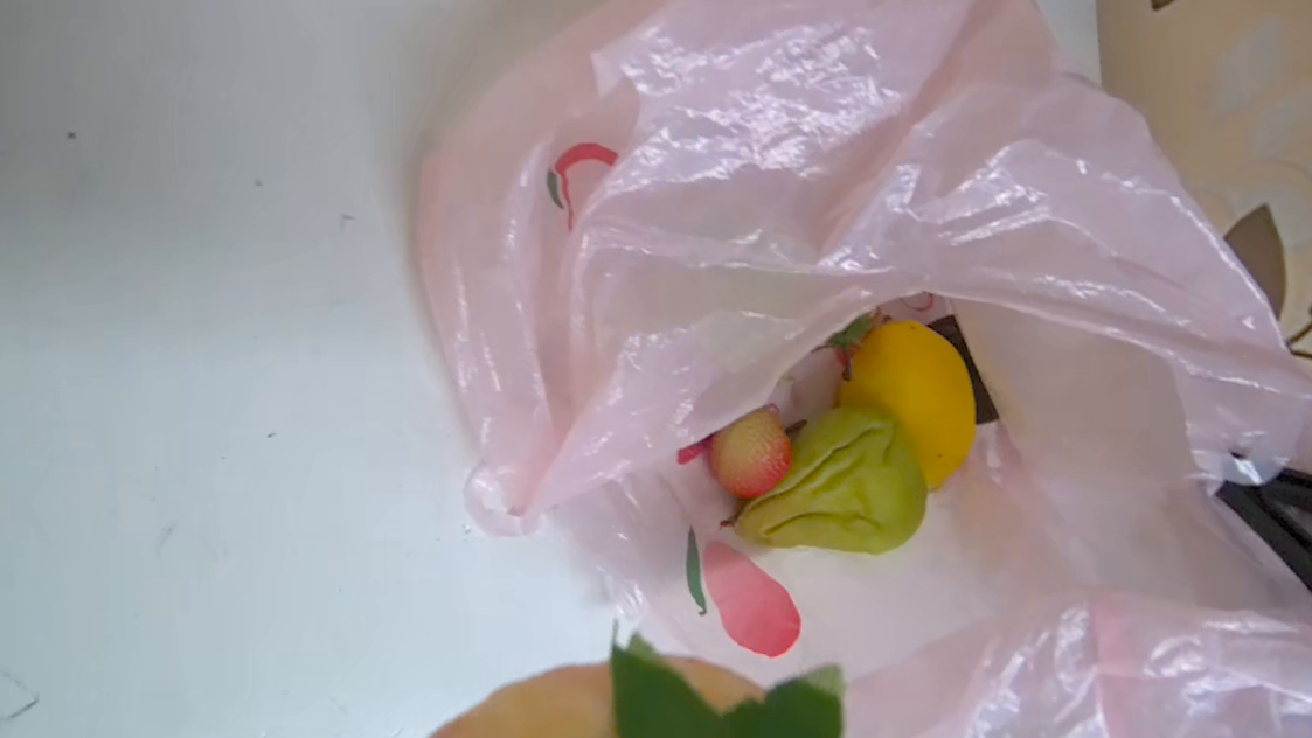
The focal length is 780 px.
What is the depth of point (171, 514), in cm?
23.2
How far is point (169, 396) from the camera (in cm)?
23.4
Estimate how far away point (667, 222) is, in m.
0.254
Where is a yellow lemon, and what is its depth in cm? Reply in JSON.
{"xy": [909, 397], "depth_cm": 40.3}
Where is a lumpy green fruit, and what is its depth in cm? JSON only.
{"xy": [841, 494], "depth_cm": 36.7}
